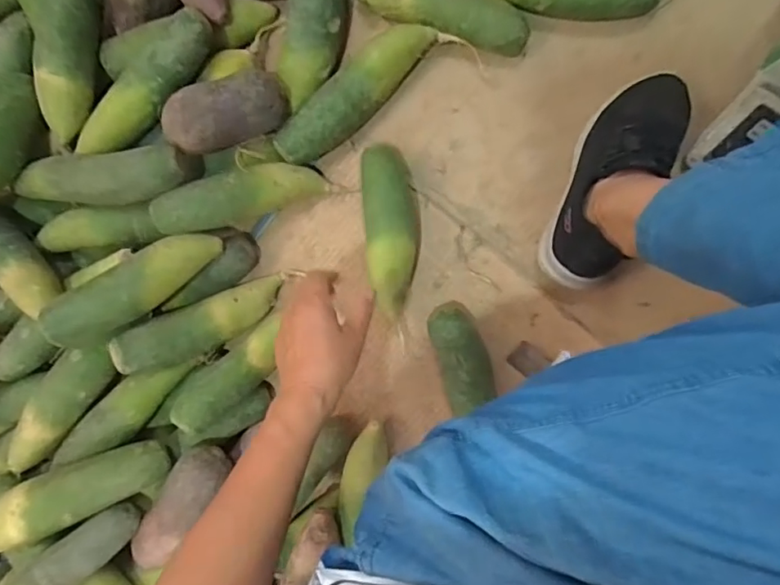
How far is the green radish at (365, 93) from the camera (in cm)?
60.2
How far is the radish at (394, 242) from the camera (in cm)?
61.0
